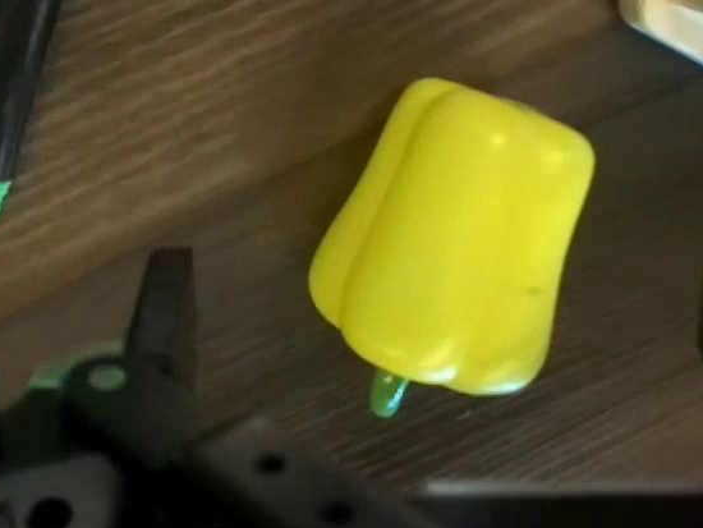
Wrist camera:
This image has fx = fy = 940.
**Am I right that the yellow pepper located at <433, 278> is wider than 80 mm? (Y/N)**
N

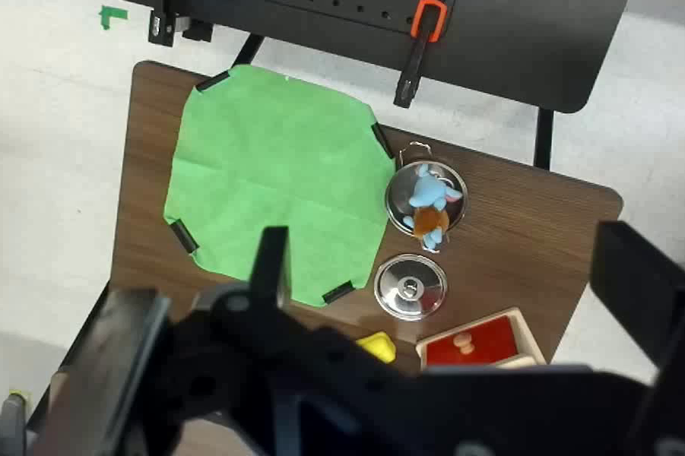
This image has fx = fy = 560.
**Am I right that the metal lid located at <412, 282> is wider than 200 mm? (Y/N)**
N

